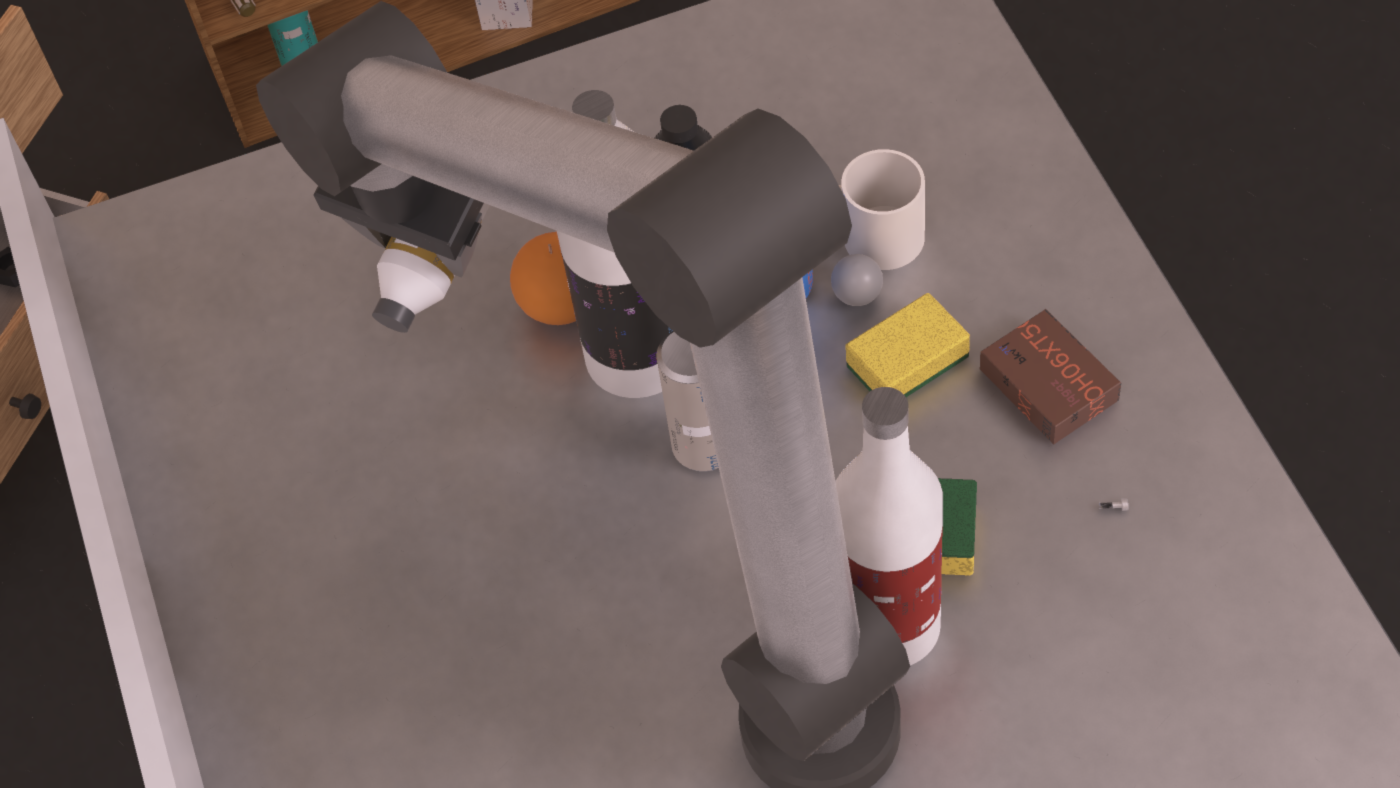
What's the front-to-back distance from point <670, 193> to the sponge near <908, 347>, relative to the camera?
0.6 m.
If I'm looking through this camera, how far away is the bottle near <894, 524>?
1.5 m.
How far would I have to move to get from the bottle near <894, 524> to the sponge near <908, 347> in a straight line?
0.3 m.
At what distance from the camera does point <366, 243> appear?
2.0 m.
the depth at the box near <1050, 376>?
1.8 m.
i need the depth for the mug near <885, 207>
1.9 m.
